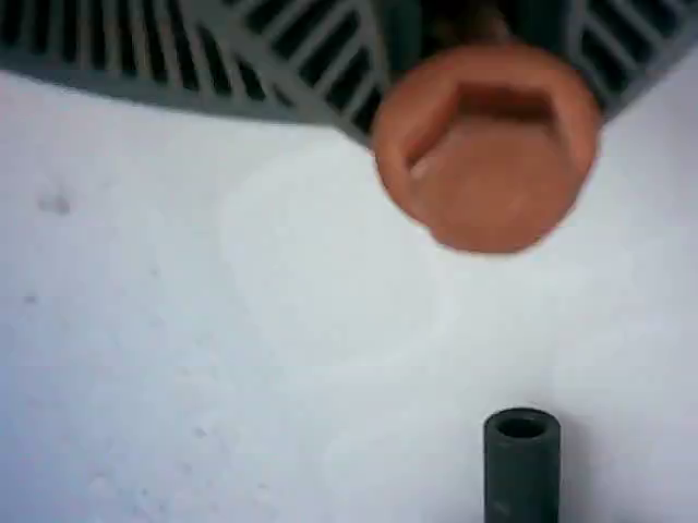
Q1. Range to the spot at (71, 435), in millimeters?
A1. 184 millimeters.

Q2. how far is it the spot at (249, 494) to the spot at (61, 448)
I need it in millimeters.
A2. 72 millimeters.

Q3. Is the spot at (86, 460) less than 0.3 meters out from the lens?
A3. Yes.

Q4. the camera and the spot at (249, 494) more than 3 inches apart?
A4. Yes.

